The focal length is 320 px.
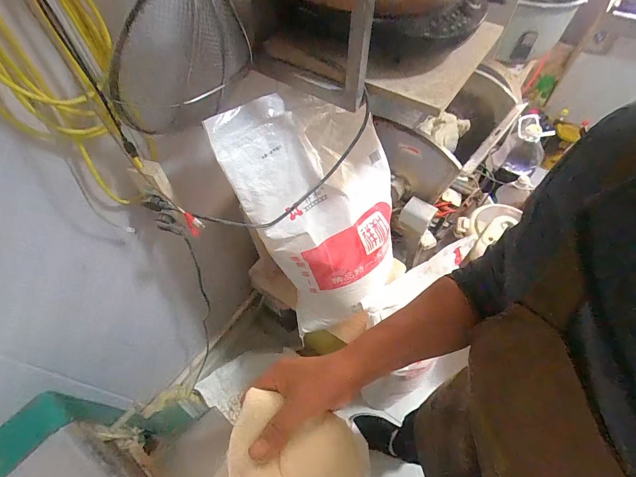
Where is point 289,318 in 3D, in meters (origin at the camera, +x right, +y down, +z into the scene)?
(-0.110, 0.305, 1.218)

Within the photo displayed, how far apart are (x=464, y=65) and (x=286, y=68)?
345 mm

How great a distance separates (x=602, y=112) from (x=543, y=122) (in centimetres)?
30.2

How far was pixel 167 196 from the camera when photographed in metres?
0.626

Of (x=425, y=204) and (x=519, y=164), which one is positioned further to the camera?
(x=519, y=164)

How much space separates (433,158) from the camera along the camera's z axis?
1087 mm

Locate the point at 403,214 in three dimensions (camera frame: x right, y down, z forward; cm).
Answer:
(30.2, -8.6, 112.7)

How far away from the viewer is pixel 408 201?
3.865 feet

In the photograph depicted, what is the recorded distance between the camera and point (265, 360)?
1.296 meters

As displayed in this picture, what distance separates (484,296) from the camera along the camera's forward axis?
38.7cm

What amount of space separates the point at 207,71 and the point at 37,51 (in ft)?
0.700

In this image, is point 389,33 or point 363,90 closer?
point 389,33

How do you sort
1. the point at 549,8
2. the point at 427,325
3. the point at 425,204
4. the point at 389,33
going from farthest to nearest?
the point at 549,8
the point at 425,204
the point at 389,33
the point at 427,325

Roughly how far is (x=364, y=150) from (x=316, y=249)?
265mm

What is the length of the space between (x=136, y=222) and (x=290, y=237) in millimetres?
310

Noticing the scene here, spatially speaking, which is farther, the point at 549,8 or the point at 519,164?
the point at 519,164

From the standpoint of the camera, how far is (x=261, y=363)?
1.301m

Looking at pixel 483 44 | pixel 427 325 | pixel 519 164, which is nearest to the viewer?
pixel 427 325

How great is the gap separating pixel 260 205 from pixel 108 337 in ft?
2.232

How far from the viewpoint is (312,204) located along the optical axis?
71.5 cm

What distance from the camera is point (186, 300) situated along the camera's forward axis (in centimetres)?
97.4

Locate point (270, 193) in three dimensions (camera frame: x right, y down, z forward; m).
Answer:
(-0.096, -0.091, 0.650)

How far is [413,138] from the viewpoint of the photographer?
3.447 ft
